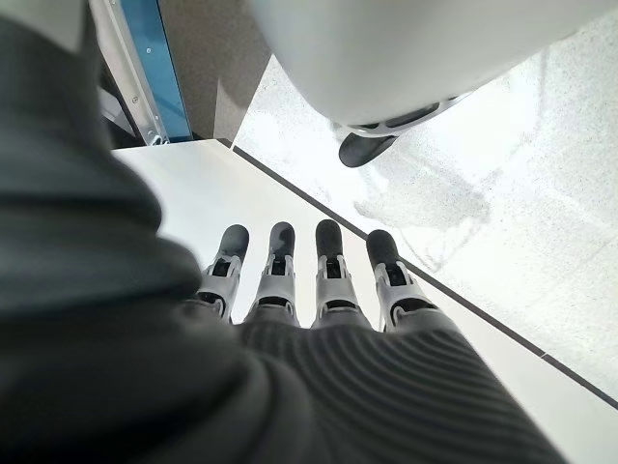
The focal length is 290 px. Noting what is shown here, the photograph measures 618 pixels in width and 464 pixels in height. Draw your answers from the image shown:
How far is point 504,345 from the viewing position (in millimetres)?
502

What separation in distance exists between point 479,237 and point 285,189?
0.40m

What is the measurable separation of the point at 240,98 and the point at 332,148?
22.7 centimetres

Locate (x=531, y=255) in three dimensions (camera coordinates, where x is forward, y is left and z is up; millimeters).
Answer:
(544, -474, -44)

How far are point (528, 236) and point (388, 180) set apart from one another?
276mm

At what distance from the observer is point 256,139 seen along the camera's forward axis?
26.06 inches

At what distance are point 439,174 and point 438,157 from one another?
0.03 metres

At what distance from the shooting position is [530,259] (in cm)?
54.8

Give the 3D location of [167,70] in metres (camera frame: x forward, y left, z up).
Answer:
(0.384, 0.156, 0.218)

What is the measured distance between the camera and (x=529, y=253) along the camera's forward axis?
1.787ft

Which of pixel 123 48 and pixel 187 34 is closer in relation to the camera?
pixel 123 48

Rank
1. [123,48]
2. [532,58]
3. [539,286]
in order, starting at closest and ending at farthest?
[123,48], [532,58], [539,286]

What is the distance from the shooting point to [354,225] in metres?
0.65

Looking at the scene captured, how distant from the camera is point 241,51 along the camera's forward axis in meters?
0.59

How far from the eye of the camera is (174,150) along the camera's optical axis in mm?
487

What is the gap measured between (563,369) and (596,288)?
19.4 cm

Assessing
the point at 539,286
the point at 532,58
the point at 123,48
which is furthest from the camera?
the point at 539,286

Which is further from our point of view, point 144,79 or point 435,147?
point 435,147

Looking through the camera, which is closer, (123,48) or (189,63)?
(123,48)

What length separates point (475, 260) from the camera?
1.917ft

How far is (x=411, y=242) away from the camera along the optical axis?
0.62 m

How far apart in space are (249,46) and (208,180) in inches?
12.41

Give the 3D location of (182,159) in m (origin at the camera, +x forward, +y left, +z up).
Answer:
(0.474, 0.169, 0.121)
